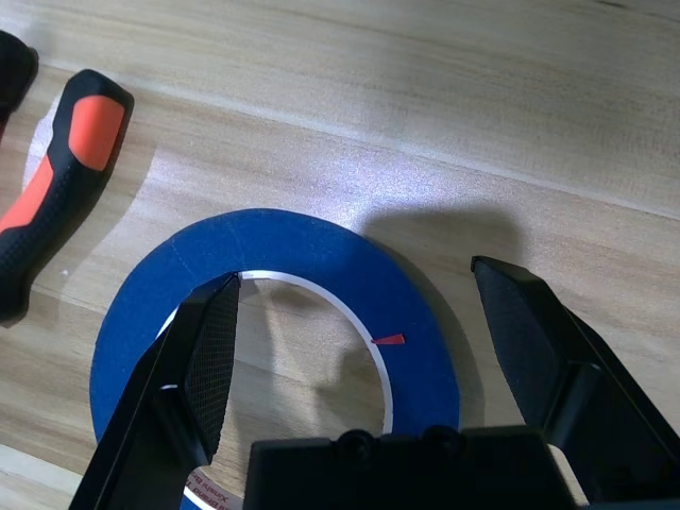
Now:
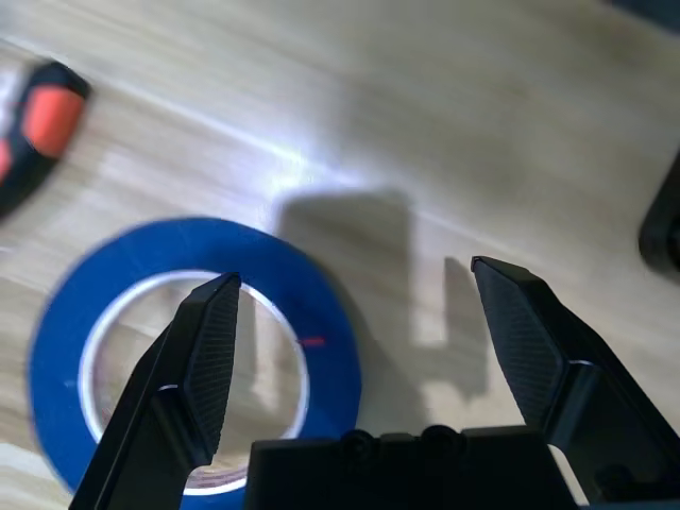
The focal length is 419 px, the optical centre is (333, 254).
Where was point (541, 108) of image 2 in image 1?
[645, 22]
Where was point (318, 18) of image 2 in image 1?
out of view
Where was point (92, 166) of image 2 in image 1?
[139, 175]
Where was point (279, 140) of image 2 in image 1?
[328, 116]
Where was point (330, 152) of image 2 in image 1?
[387, 120]
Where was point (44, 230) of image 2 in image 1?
[97, 247]
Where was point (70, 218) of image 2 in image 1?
[121, 232]
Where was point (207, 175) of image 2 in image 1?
[254, 167]
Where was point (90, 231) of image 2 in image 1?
[141, 243]
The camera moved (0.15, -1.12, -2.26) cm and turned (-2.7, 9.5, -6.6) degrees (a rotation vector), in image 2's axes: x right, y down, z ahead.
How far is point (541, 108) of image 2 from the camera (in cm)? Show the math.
Match in image 1: (645, 22)
Lens distortion: small
Without the rotation = (645, 22) rotated by (2.7, -9.5, 6.6) degrees = (577, 53)
Parallax in y = 53 − 108 = -55 px
Pixels from centre = 53 − 254 = -201 px
Depth = (focal length × move down − pixels from centre × move ahead) / parallax = (419 × (-1.12) − (-201) × (-2.26)) / (-55) = (-469.28 − 454.26) / (-55) = -923.54 / (-55) = 16.8 cm
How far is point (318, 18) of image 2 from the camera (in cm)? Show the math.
Match in image 1: out of view, so can't triangulate
Estimated depth ≈ 16.1 cm
